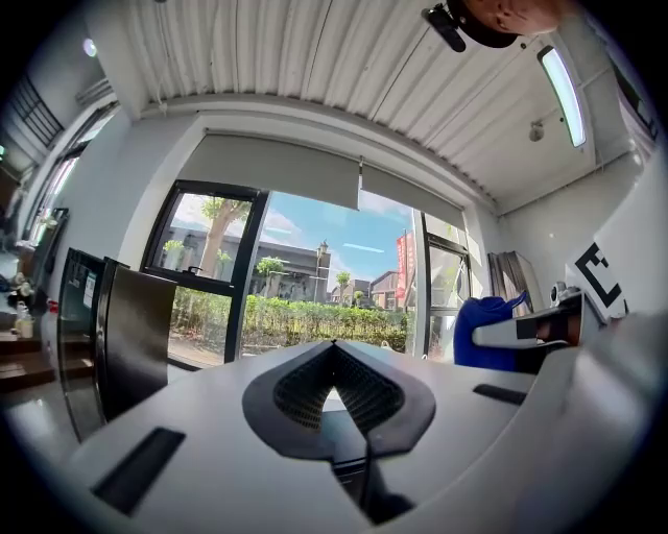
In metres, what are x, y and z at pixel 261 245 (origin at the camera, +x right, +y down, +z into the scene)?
(-0.582, -0.160, 1.233)

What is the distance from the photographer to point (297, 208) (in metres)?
1.399

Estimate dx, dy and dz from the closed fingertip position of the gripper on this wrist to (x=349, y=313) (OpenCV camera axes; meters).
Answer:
(0.142, 0.375, 1.240)

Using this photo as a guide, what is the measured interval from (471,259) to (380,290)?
1.567 metres

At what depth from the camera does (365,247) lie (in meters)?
1.533

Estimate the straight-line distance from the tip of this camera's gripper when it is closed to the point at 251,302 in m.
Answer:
1.215

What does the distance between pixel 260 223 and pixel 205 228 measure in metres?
0.497

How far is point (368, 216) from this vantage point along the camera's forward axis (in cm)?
162.1

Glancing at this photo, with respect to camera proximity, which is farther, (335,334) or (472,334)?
(335,334)

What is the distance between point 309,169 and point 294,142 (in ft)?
1.295

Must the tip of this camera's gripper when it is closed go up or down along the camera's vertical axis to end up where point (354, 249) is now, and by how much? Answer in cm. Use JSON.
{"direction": "up", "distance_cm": 19.9}

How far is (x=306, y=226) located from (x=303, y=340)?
3.193 feet

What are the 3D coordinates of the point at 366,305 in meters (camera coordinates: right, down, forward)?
(0.321, 0.372, 1.415)

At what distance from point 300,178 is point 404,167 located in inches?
47.94

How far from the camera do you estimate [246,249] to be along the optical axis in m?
1.099

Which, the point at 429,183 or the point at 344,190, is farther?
the point at 429,183

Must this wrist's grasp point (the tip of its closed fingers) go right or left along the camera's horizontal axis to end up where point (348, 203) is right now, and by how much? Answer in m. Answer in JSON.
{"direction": "right", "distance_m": 0.137}

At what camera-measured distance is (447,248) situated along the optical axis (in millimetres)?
1825

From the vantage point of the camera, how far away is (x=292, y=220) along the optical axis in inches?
53.59

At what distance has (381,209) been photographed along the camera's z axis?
66.70 inches

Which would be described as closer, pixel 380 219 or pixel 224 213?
pixel 224 213

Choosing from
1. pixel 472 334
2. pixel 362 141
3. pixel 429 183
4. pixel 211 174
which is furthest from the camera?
pixel 429 183

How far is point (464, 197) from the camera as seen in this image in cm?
179.9

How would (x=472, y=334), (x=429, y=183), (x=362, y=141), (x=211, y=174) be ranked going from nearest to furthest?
1. (x=472, y=334)
2. (x=211, y=174)
3. (x=362, y=141)
4. (x=429, y=183)

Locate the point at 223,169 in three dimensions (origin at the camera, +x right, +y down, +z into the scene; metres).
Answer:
(-0.972, -0.861, 1.128)

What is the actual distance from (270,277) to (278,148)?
1265 mm

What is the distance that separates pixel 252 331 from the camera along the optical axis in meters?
1.078
